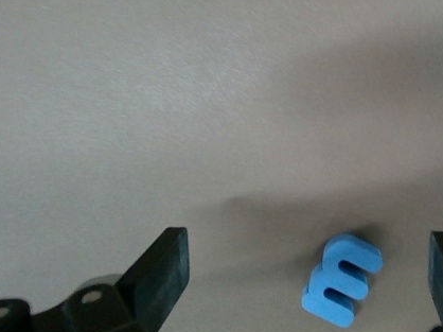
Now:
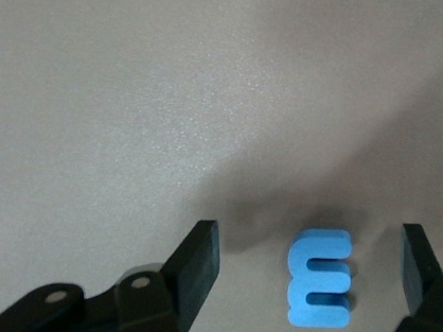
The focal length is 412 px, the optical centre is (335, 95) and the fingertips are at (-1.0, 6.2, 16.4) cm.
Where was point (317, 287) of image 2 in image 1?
[337, 286]
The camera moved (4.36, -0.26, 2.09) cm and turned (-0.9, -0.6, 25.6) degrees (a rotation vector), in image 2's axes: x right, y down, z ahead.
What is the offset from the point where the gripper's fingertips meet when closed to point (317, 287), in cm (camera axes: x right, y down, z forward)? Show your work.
Match in image 1: (337, 286)
Lens distortion: small
Without the rotation = (337, 286) rotated by (0.9, 0.6, -25.6) degrees = (422, 258)
Parallax in x = 422 - 317 = 105 px
Pixels from centre = 422 - 335 = 87 px
Depth = (focal length × move right - pixels from centre × move ahead) / parallax = (412 × 4.36 - 87 × 2.09) / 105 = (1796.32 - 181.83) / 105 = 1614.49 / 105 = 15.4 cm
Right of the camera = (x - centre x) × depth / focal length = (317 - 335) × 15.4 / 412 = -0.7 cm
Down from the camera = (y - centre y) × depth / focal length = (287 - 95) × 15.4 / 412 = 7.2 cm
From the fingertips = (right, down, depth) - fingertips = (-0.7, 7.2, 15.4) - (-1.0, 6.2, 16.4) = (0.3, 1.0, -1.0) cm
Between the fingers? yes
